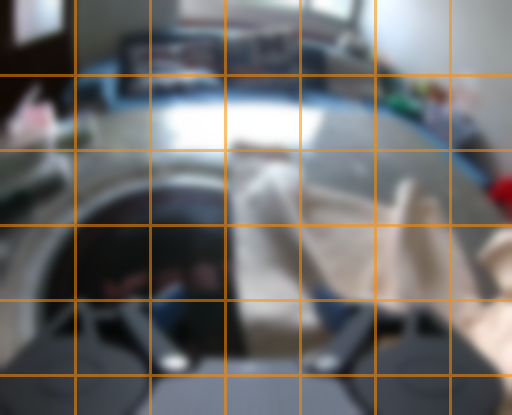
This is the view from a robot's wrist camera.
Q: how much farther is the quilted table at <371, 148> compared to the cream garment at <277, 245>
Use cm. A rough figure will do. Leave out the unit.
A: 21
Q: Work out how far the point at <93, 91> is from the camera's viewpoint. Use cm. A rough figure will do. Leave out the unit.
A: 93
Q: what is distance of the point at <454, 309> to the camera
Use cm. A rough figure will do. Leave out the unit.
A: 18
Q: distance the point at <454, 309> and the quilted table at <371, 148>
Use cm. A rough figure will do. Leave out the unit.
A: 30
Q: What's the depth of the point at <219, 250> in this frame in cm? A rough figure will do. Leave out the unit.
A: 21
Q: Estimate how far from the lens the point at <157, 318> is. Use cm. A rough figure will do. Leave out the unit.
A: 10
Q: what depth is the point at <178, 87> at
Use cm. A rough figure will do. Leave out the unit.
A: 135
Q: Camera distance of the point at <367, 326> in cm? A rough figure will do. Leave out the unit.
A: 8
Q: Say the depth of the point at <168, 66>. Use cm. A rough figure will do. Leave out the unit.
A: 141
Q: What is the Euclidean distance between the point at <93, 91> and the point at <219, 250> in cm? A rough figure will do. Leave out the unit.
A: 115
